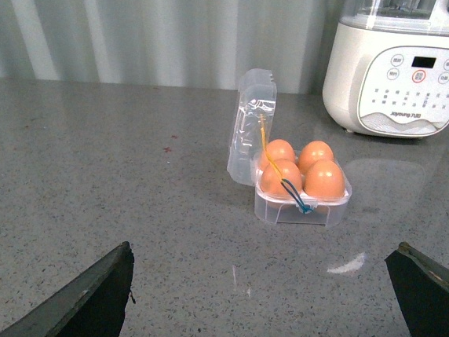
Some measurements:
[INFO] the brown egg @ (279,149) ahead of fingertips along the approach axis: 24.1 cm
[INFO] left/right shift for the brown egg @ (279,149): Right 4.2 cm
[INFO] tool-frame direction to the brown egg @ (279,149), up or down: Down
